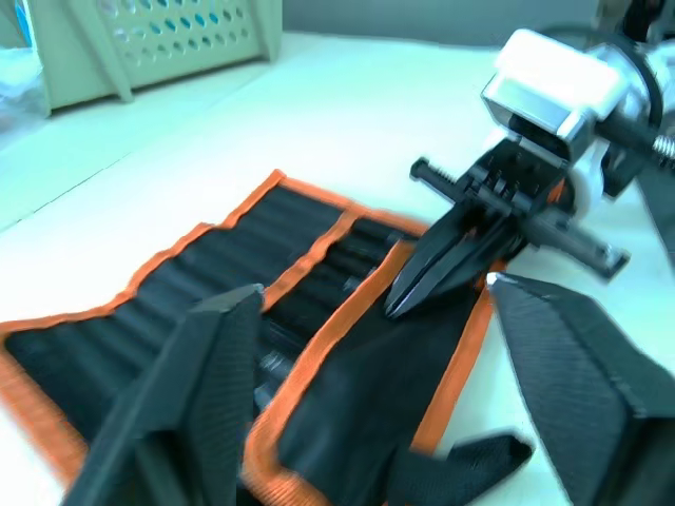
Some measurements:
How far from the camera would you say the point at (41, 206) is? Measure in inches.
10.8 inches

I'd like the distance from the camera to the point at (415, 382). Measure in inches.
6.5 inches

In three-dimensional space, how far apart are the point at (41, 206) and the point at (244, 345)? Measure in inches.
10.4 inches

